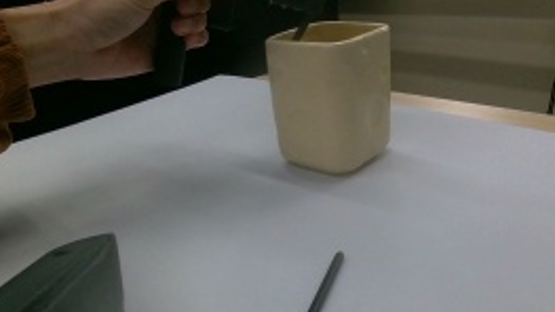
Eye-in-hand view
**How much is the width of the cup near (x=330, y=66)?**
97 millimetres

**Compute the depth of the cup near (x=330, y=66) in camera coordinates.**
336 millimetres

